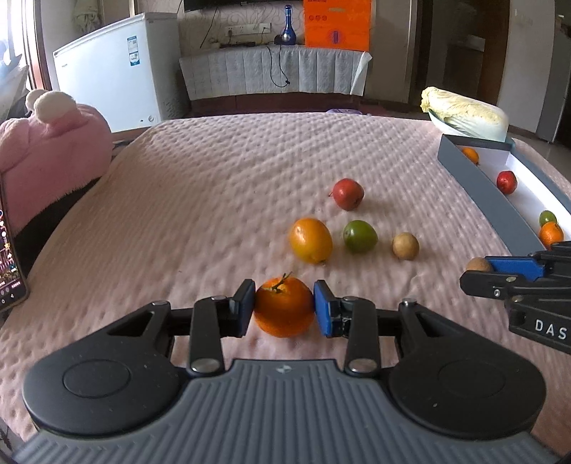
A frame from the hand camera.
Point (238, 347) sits 16.2 cm from the camera.
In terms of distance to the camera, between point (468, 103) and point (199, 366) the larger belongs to point (468, 103).
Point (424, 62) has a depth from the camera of 259.3 cm.
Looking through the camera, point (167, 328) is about 8.5 cm away.
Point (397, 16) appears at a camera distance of 145.0 cm.
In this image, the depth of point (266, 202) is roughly 27.9 cm.
